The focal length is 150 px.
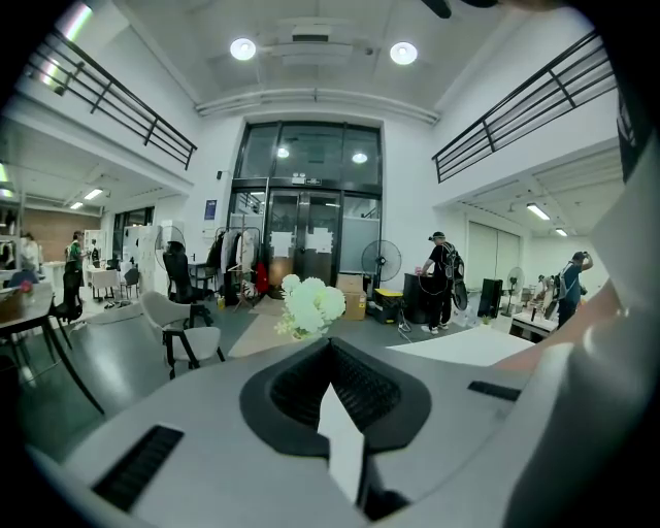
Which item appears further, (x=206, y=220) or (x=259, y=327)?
(x=206, y=220)

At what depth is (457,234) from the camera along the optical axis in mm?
3810

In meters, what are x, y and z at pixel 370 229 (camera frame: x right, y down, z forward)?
(1.104, -0.854, 4.074)

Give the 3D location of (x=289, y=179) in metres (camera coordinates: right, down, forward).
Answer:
(-1.067, -2.151, 3.791)

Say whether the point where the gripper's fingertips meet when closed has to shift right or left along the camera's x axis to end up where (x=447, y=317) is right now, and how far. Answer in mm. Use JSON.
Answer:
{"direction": "right", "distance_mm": 2316}

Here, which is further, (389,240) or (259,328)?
(389,240)

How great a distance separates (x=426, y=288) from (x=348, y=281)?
1.68 meters

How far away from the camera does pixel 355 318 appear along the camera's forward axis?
3049 millimetres

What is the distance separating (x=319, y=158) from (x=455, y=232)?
4485 millimetres

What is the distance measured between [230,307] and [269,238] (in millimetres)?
1950

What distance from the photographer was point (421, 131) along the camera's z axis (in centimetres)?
362.1

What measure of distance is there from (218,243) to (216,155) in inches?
105.96

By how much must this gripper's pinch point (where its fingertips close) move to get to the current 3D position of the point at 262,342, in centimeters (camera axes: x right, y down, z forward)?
(-96.5, 111.5, 186.8)

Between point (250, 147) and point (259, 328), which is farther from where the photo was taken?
point (250, 147)

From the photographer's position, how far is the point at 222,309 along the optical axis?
2.84 meters

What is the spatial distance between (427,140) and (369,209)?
305.9 cm

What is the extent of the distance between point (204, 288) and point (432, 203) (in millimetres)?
5608

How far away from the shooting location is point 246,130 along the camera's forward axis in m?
3.74

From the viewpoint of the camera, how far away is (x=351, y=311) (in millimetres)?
3044

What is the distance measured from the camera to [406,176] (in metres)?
3.67

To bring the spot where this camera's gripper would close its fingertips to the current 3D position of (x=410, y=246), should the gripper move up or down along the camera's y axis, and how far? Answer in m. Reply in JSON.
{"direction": "up", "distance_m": 0.419}

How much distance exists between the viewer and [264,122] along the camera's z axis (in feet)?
12.27

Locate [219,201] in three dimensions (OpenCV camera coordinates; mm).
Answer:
(-2890, -1561, 3446)

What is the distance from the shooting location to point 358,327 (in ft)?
9.08

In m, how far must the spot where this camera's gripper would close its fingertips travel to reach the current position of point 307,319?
0.25
